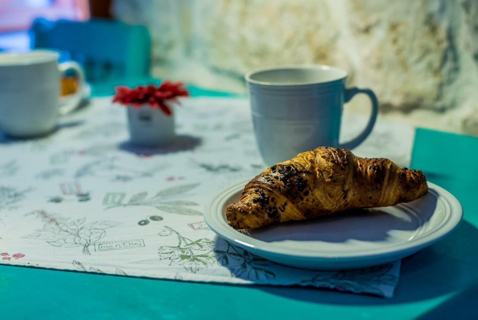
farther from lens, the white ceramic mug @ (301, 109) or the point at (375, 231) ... the white ceramic mug @ (301, 109)
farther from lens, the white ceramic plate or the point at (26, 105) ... the point at (26, 105)
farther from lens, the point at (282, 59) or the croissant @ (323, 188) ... the point at (282, 59)
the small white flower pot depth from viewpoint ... 0.845 metres
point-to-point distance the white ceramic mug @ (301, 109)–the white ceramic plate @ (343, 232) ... 0.156 metres
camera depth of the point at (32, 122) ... 0.899 metres
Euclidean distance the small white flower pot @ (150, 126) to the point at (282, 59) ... 0.281 metres
